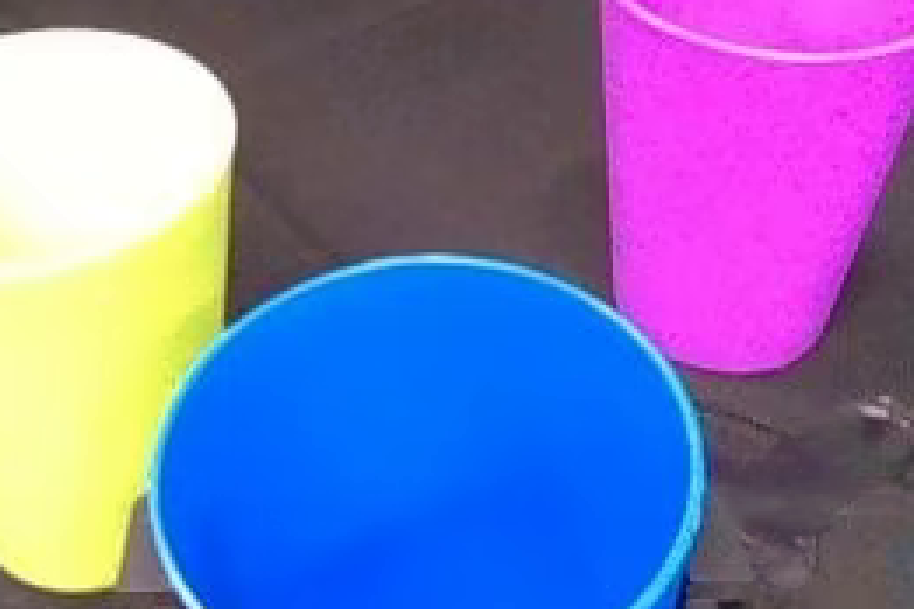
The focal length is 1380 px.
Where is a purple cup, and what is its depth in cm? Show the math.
Pixel: (772, 141)
Opposite edges: (607, 133), (905, 133)
Size in pixels = 905 − 607 = 298 px
Real size ≈ 5.3 cm
Depth = focal length × real size / size in pixels = 1380 × 5.3 / 298 = 24.5 cm
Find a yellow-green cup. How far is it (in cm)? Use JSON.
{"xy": [26, 194], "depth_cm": 24.2}
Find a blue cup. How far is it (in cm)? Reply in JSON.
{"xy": [432, 491], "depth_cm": 18.9}
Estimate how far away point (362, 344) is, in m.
0.180
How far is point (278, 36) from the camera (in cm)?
39.4
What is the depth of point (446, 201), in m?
0.329
